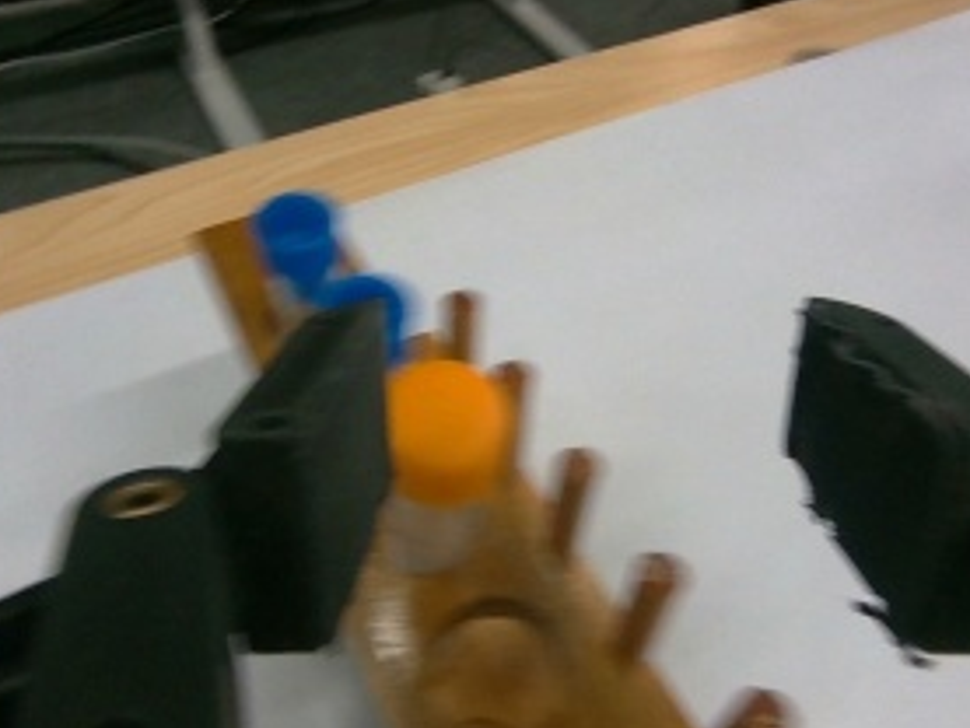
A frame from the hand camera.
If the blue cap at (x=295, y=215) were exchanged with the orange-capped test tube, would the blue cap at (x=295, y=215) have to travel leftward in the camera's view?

no

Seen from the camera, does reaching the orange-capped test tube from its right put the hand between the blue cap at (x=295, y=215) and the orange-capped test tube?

no

